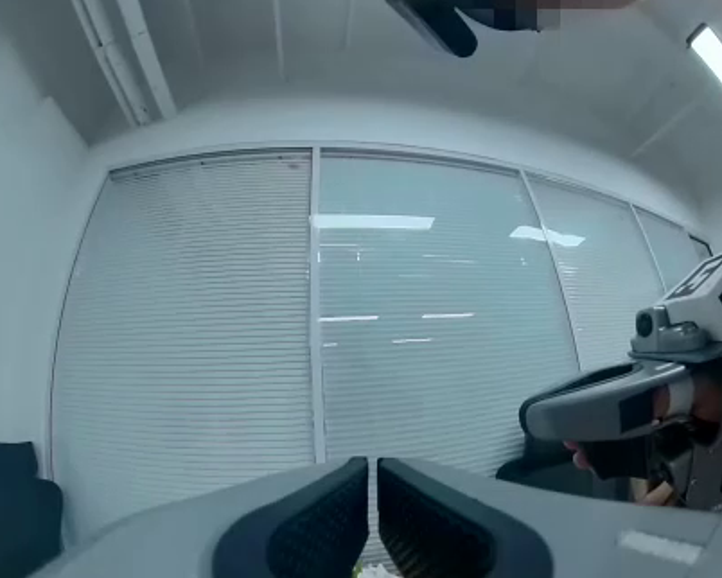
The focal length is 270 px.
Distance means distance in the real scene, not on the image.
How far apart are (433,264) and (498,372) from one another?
0.487m

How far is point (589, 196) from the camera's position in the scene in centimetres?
143.0

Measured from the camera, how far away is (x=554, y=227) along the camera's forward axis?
1.249m

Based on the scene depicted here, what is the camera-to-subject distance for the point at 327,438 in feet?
2.516

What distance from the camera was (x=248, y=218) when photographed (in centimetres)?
106.8

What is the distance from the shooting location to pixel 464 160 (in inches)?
51.90

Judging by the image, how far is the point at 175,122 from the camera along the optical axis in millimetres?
1263

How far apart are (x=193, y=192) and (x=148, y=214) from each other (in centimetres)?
22.4

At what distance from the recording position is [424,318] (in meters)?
0.965

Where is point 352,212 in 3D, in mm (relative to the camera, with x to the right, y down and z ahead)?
(-34, -317, 1118)

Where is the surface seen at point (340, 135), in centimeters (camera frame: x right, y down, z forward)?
(-10.3, -77.4, 129.8)

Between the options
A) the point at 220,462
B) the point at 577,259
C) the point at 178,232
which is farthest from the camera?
the point at 577,259

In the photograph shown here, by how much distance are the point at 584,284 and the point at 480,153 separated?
88.6 centimetres

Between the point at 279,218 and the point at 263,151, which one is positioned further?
the point at 263,151

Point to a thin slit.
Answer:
(372,474)

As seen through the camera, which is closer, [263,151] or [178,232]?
[178,232]

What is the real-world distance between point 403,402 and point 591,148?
2.473 m

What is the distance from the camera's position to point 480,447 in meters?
0.796
